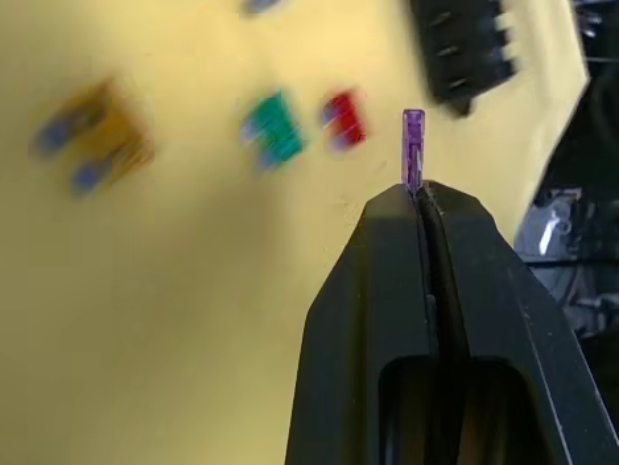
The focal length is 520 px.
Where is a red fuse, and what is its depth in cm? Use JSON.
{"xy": [341, 111], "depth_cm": 17.4}
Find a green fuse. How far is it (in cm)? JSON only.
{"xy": [269, 127], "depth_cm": 14.3}
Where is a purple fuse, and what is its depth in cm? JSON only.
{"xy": [413, 115], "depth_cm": 11.4}
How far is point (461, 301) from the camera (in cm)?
6.3
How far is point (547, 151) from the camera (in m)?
0.38
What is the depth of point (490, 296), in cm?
6.4
